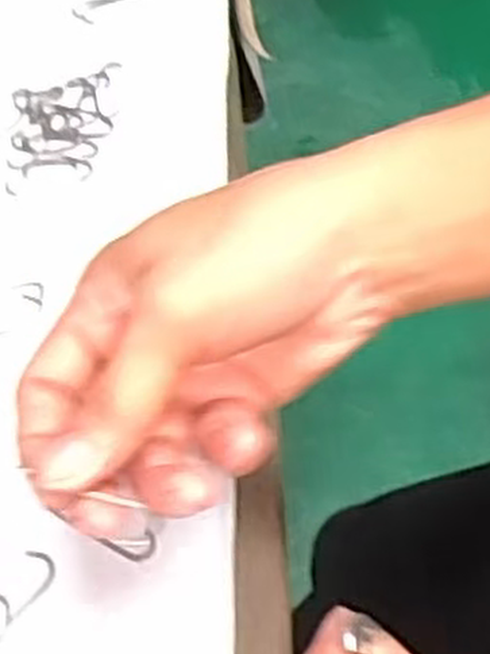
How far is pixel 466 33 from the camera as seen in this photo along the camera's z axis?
1545mm

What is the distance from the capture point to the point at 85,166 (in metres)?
0.452

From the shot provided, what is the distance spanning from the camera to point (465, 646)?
500 mm

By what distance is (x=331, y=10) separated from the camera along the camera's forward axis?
1.587m

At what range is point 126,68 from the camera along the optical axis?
480 millimetres

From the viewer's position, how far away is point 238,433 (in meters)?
0.265

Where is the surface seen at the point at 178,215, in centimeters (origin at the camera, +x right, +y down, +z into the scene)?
(-1.8, -3.1, 27.6)

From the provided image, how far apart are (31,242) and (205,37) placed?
0.136 m

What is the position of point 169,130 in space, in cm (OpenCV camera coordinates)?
(-3.4, -8.9, 45.8)

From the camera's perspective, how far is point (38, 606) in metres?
0.346

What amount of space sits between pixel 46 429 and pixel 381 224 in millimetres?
105

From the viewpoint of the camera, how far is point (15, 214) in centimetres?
44.1

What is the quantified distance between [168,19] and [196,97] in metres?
0.055

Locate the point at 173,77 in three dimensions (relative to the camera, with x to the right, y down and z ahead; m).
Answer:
(-0.033, -0.116, 0.472)

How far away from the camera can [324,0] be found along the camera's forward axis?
1598 millimetres
